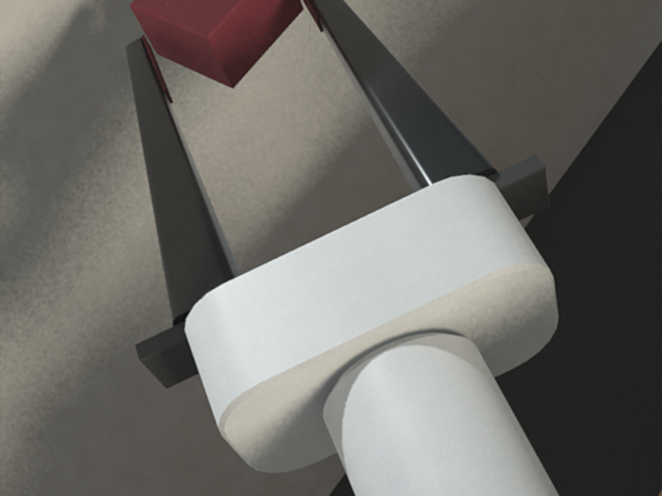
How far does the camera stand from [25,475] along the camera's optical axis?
0.538 m

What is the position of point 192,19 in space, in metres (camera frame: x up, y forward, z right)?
(0.075, 0.327, -0.046)

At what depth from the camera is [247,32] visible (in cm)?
33.5

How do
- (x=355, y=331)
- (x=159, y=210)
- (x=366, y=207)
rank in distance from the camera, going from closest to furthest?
(x=355, y=331)
(x=159, y=210)
(x=366, y=207)

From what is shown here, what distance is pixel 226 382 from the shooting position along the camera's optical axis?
9.40 inches

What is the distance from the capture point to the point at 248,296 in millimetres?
248

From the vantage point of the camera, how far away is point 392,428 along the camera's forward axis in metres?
0.225

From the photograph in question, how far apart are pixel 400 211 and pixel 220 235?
64 mm

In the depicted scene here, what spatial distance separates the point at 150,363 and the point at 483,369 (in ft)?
0.296

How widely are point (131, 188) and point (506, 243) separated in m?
0.276

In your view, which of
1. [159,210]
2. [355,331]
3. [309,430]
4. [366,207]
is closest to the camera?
[355,331]

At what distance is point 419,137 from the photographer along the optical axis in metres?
0.280

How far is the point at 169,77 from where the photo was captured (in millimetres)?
455

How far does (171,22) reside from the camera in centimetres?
33.0

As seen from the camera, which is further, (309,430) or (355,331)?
(309,430)

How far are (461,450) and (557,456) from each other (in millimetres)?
1139

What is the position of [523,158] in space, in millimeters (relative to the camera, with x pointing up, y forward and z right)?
(110, 1217, 236)

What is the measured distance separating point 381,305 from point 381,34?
43.1cm

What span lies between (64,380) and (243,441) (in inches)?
11.63

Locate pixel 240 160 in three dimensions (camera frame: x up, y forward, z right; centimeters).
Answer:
(4.9, 56.1, -5.1)

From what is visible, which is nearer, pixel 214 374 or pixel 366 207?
pixel 214 374

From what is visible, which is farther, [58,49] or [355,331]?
[58,49]

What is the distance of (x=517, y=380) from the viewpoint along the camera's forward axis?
1.357 meters
